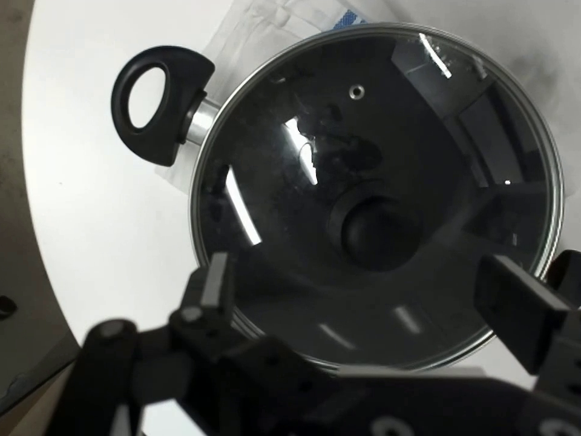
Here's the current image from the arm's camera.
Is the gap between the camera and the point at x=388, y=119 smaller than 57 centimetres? Yes.
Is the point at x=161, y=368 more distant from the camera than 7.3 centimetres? Yes.
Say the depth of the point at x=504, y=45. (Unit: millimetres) Around 374 millimetres.
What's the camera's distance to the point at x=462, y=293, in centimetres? Around 32.7 centimetres.
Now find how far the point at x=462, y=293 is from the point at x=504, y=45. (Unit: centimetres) roughly 20.8 centimetres
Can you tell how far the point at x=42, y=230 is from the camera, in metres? 0.439 metres or so.
